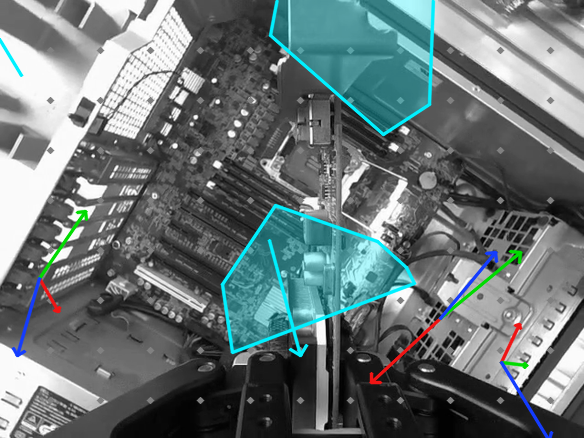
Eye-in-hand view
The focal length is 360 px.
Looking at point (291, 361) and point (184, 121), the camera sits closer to point (291, 361).
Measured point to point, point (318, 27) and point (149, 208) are 0.349 m apart.
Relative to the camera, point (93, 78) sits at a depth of 0.233 m.
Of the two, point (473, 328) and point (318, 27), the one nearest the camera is point (318, 27).
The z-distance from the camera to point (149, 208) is 0.392 m.
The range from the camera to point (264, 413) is 0.078 m.
